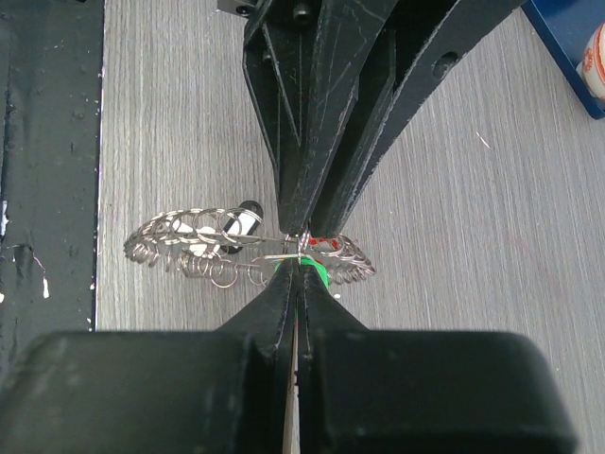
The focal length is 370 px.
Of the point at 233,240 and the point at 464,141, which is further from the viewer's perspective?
the point at 464,141

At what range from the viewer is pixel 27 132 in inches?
10.56

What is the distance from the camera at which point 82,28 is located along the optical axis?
29.1 cm

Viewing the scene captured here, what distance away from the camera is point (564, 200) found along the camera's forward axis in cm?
42.2

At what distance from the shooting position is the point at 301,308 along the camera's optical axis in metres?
0.096

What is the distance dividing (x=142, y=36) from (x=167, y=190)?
133mm

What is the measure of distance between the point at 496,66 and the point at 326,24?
40.9cm

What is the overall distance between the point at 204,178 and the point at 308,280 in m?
0.210

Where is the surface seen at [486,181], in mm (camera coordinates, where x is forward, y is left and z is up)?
(392, -194, 48)

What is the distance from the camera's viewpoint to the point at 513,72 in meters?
0.429

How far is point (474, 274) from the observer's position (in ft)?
1.209

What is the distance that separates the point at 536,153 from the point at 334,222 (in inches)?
14.99

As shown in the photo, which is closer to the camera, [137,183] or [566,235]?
[137,183]

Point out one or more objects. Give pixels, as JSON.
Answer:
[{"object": "red tag", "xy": [321, 241]}]

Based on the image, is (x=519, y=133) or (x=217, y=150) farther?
(x=519, y=133)

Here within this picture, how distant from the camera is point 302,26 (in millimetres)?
130

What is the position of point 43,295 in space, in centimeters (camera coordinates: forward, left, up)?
(25.7, 18.3, -4.8)

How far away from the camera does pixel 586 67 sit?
42.7cm
